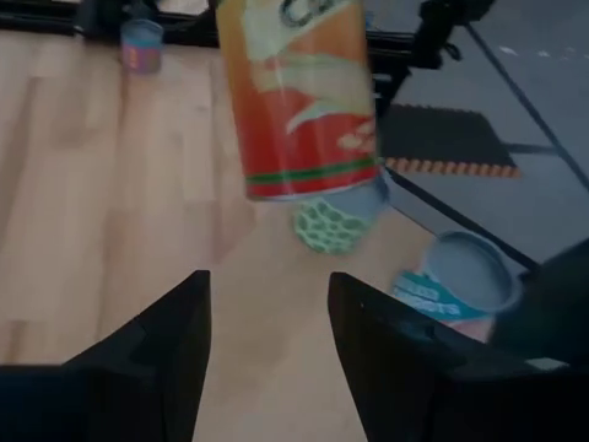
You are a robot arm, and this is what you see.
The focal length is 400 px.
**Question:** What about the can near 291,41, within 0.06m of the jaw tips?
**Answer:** no

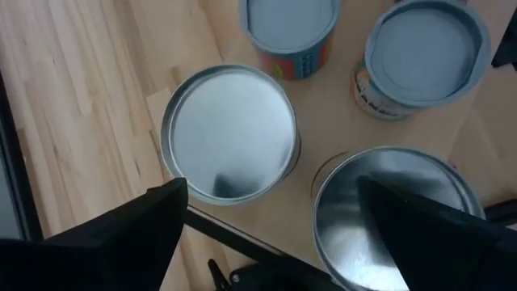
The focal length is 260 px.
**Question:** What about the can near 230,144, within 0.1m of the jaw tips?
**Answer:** yes

